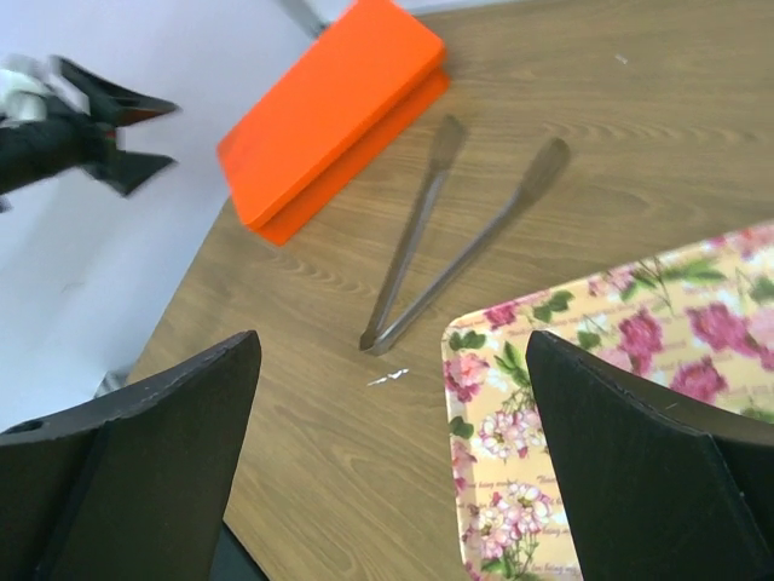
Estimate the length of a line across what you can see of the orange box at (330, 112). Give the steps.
Actual size: about 32.4 cm
Edge pixels: (235, 203), (422, 25)
Size in pixels = sqrt((422 - 235)^2 + (203 - 25)^2) = 258 px
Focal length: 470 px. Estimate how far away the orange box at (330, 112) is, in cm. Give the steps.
Distance from the camera = focal length * actual size / size in pixels = 470 * 32.4 / 258 = 59.0 cm
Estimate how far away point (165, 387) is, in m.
0.098
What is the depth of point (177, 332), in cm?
74.2
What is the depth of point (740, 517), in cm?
6.1
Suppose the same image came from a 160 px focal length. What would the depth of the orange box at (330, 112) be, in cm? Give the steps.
Distance from the camera = focal length * actual size / size in pixels = 160 * 32.4 / 258 = 20.1 cm
